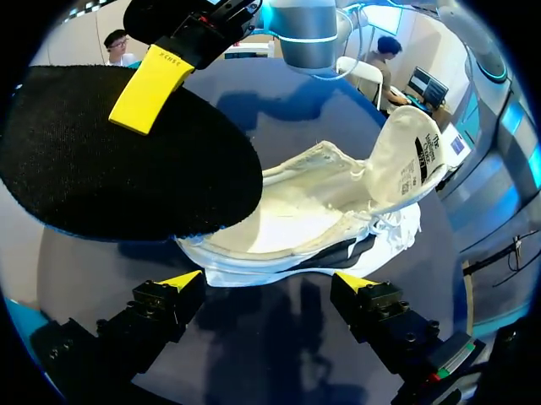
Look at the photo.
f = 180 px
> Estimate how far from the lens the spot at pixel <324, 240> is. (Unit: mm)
104 millimeters
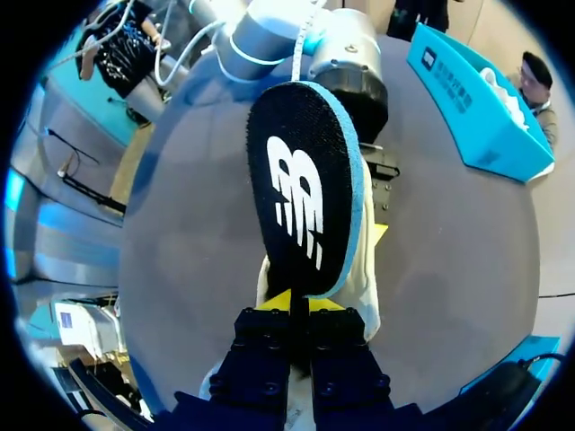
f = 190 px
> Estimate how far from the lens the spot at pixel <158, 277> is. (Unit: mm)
221 millimeters
